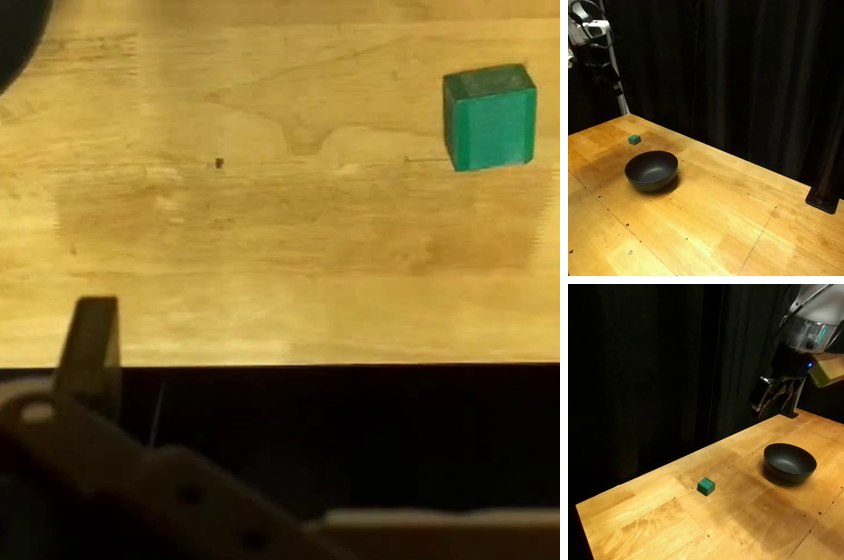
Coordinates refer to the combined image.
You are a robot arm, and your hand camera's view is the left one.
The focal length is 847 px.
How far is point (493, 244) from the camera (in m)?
0.47
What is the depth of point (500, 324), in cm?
49.8
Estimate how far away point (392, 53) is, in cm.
40.6
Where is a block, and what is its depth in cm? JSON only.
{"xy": [492, 119], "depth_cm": 38.8}
